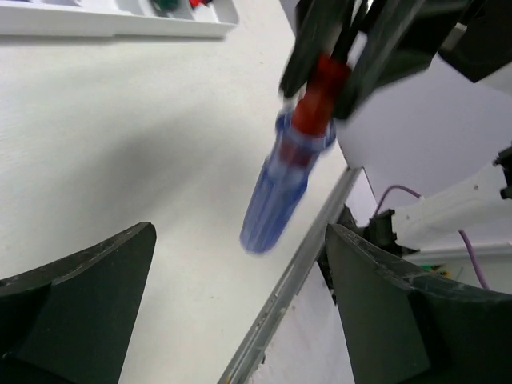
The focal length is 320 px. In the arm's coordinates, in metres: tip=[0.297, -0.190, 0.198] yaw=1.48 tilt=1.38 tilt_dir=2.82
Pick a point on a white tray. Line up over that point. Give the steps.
White tray: pixel (34, 18)
Going straight down, the gripper lands at: (75, 268)
Error right in the picture ≈ -0.085 m
Error up in the picture ≈ 0.180 m
Picture right, in the arm's axes = (cos(yaw), sin(yaw)) = (cos(1.48), sin(1.48)) = (0.091, 0.996)
Picture up, in the arm's axes = (-sin(yaw), cos(yaw)) = (-0.996, 0.091)
Move = error right × picture right + error up × picture up = -0.085 × (0.091, 0.996) + 0.180 × (-0.996, 0.091) = (-0.187, -0.068) m
Goal = tip + move = (0.297, -0.190) + (-0.187, -0.068) = (0.110, -0.258) m
Length of the move = √((-0.187)² + (-0.068)²) = 0.199 m
Lined up to begin with (within 0.02 m)? 0.199 ≥ 0.02, so no
